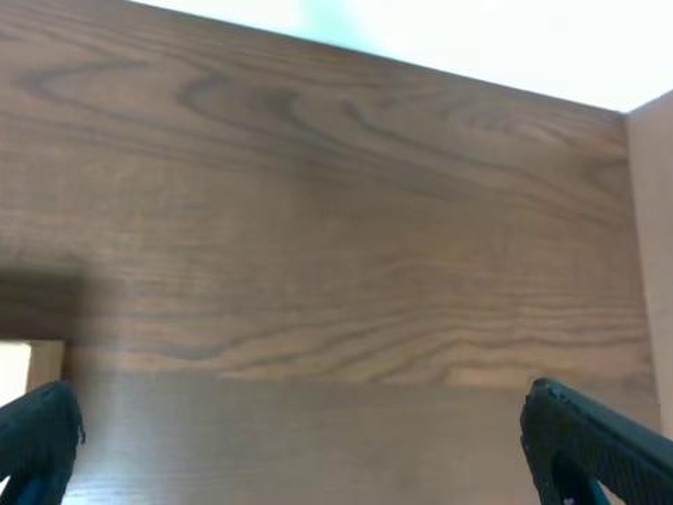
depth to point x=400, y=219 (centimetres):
48.1
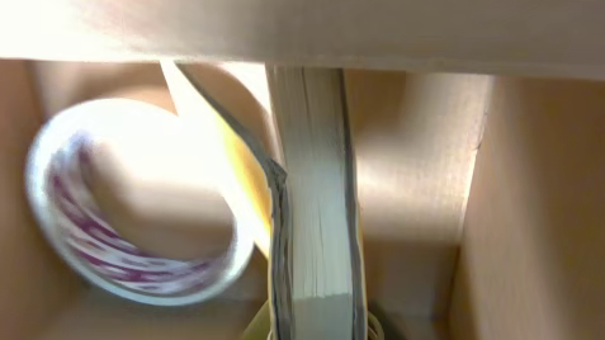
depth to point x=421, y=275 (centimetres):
19.3
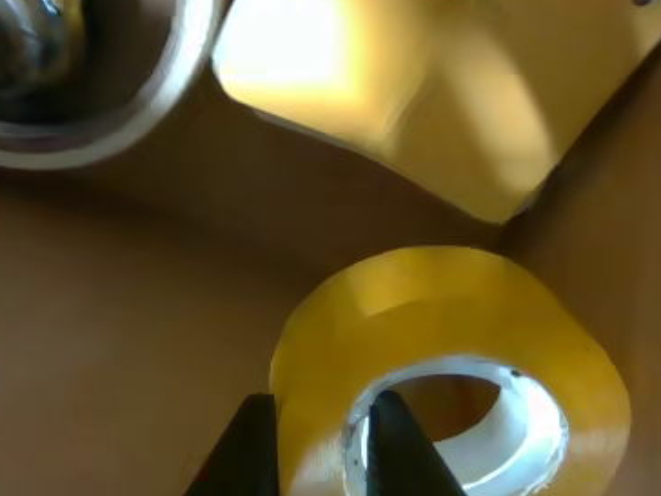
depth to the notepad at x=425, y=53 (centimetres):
12.4
